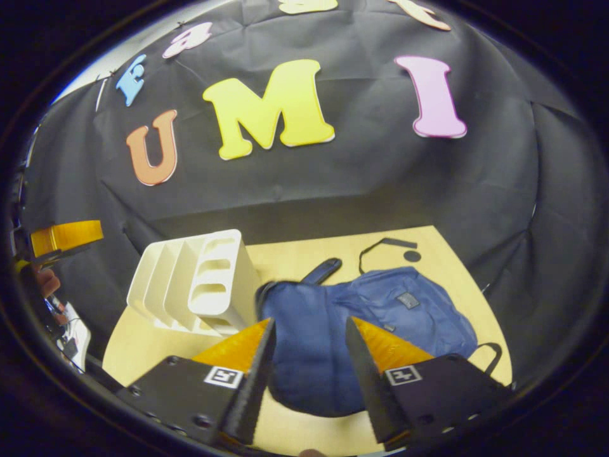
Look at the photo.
depth reading for the table located at column 343, row 248 - 663 millimetres.
